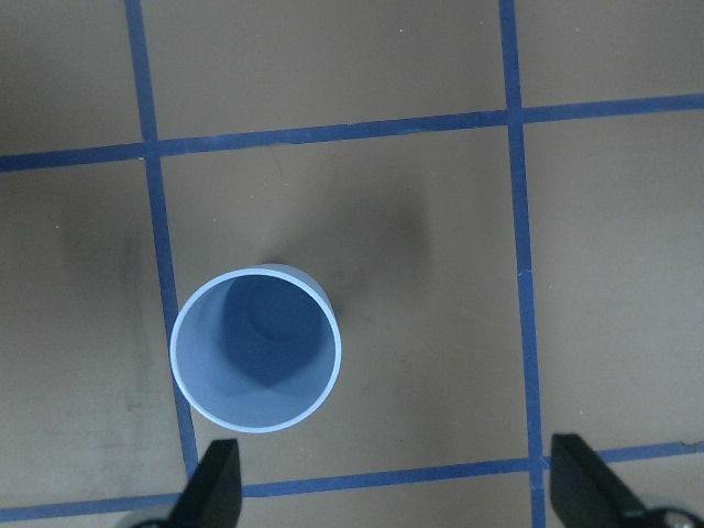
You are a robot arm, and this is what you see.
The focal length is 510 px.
Let me know the depth of the surface at (35, 151). Report lengths in millimetres. about 322 millimeters
Please report the distance between the lens and the surface at (128, 65). Report lengths in millimetres. about 318 millimeters
Does the surface at (569, 498) lie beyond 300 millimeters of the camera? Return a boolean. false
Can you tell how far the surface at (35, 480) is from the camera? Report lengths in millimetres. about 346 millimeters
Estimate how far from the lens the surface at (164, 345) is. Report lengths in millimetres. about 339 millimeters
Find the distance between the surface at (569, 498) and the surface at (35, 151). Report lengths in millimetres. about 345 millimeters
Where along the depth axis is the surface at (680, 301), counting from the camera? Report lengths in millimetres. about 343 millimeters
